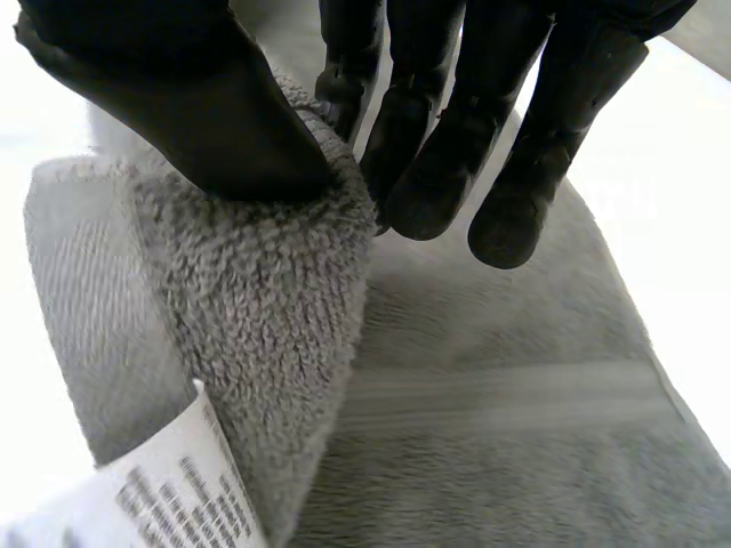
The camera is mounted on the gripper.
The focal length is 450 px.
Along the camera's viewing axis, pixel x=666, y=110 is 50.7 centimeters out.
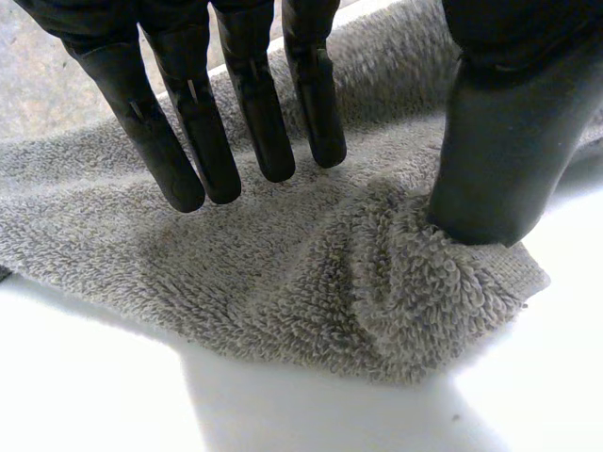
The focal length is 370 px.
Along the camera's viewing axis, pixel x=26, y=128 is 59.7 centimeters out.
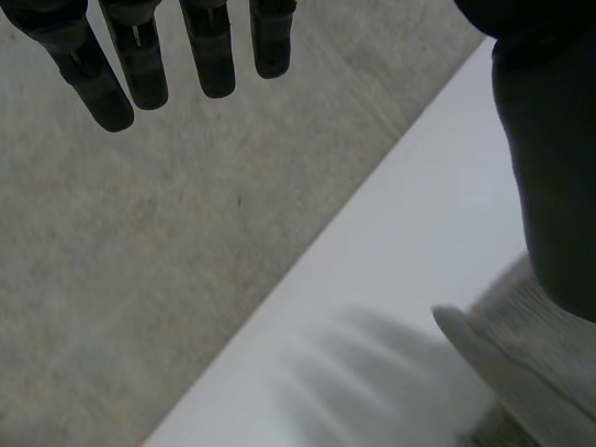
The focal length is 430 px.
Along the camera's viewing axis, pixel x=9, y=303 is 41.7 centimeters out.
